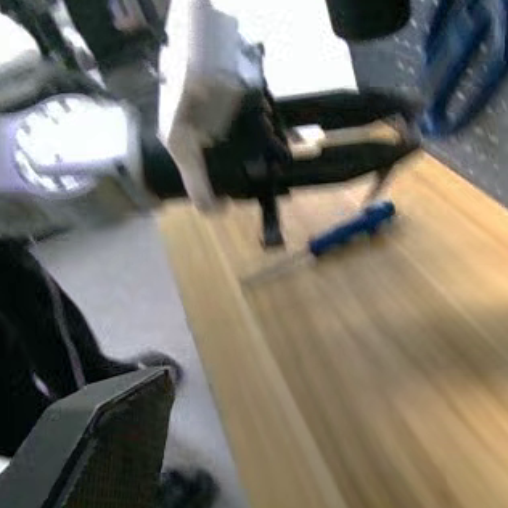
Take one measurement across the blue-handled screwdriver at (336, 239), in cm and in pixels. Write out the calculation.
Real size ≈ 13.2 cm
Edges: (270, 277), (394, 206)
Size in pixels = √((394 − 270)² + (277 − 206)²) = 143 px
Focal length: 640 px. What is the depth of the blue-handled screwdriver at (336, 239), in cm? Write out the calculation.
Depth = focal length × real size ÷ size in pixels = 640 × 13.2 ÷ 143 = 59.1 cm
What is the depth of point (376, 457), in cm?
37.7
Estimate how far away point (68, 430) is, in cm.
7.4
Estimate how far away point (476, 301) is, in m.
0.46
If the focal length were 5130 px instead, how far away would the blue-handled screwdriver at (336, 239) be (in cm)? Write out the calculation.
Depth = focal length × real size ÷ size in pixels = 5130 × 13.2 ÷ 143 = 473.5 cm
